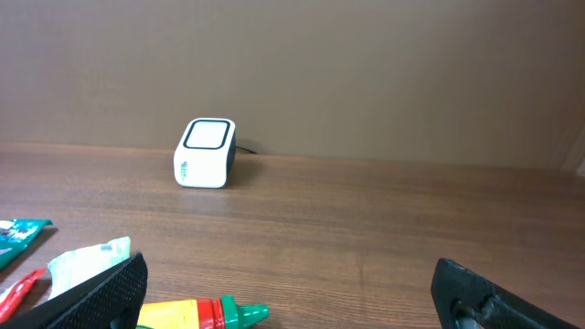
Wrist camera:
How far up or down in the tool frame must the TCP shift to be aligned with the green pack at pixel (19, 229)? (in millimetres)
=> down: 159
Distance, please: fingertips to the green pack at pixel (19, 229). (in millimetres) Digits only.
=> 441
